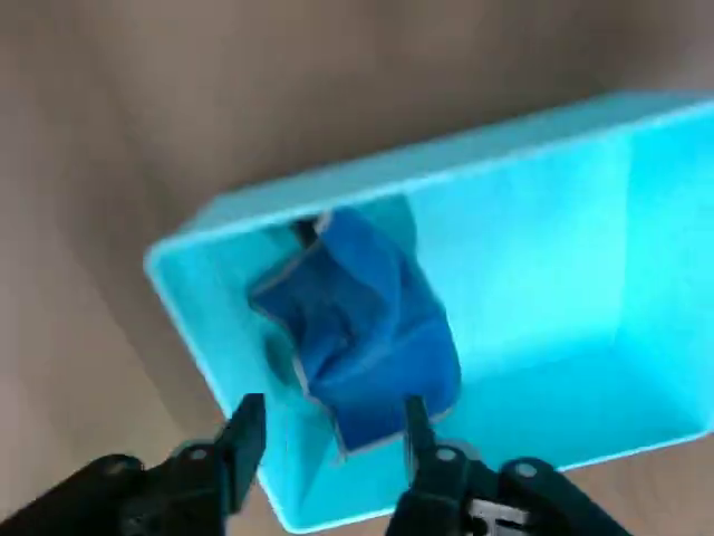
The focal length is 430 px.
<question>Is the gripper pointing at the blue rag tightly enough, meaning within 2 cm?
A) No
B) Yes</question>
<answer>B</answer>
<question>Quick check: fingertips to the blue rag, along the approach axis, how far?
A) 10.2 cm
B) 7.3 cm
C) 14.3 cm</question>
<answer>C</answer>
